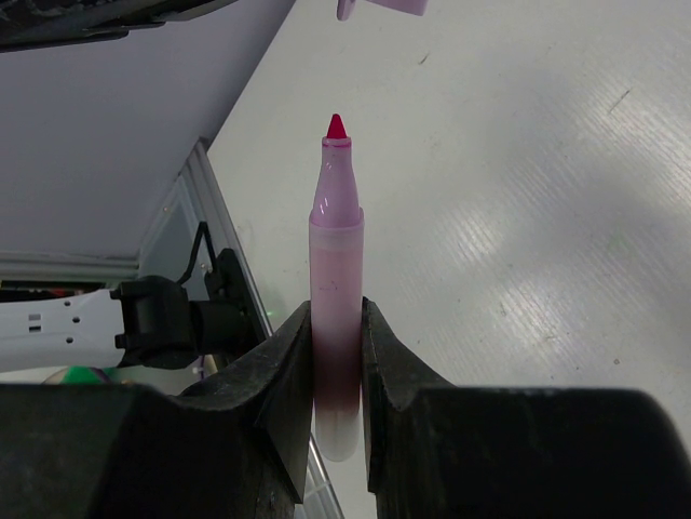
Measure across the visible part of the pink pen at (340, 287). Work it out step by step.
True size: about 1.3 cm
Edge pixels: (311, 287), (361, 287)
Size in the image = 361 - 311 = 50 px
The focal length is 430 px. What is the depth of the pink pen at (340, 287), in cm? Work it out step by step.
Depth = focal length * true size / size in the image = 430 * 1.3 / 50 = 11.2 cm
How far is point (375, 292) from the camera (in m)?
0.386
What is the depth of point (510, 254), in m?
0.302
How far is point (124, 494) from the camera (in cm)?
3.1
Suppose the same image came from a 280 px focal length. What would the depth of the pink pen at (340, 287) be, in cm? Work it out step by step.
Depth = focal length * true size / size in the image = 280 * 1.3 / 50 = 7.3 cm
